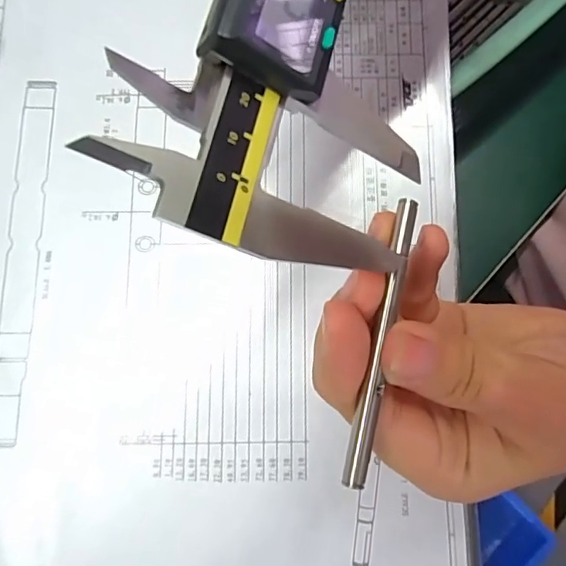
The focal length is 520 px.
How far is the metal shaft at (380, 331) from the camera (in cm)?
14.5
